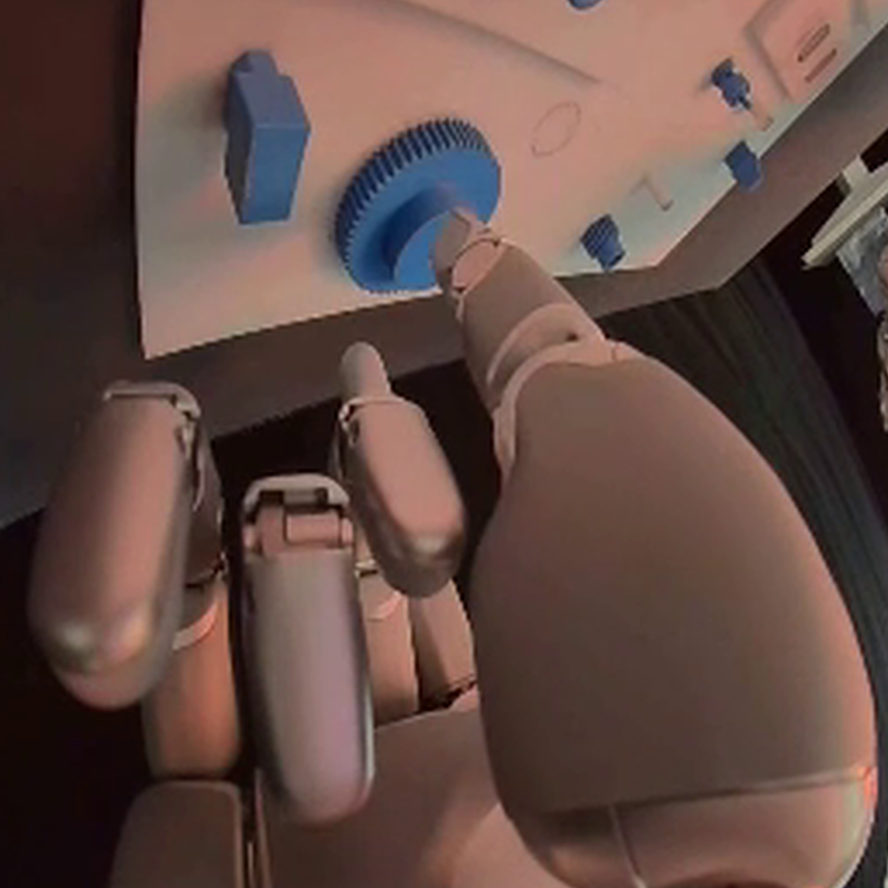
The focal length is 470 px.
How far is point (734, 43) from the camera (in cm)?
16.8
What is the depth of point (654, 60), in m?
0.156
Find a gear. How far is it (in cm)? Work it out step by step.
Location: (419, 205)
Edges: (353, 277), (476, 132)
Apparent span = sqrt((476 - 353)^2 + (277 - 132)^2) = 190 px
Physical span: about 5.4 cm
Depth = focal length * physical span / apparent span = 470 * 5.4 / 190 = 13.4 cm
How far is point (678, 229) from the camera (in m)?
0.350
